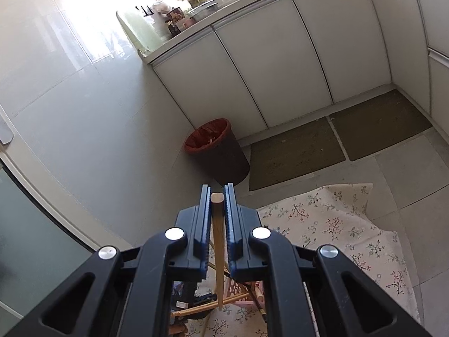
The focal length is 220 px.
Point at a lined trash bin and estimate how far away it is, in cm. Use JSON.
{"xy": [213, 146], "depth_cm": 99.8}
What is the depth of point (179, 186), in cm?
100.8
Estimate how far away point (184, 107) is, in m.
1.241
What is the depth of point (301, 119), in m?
1.193
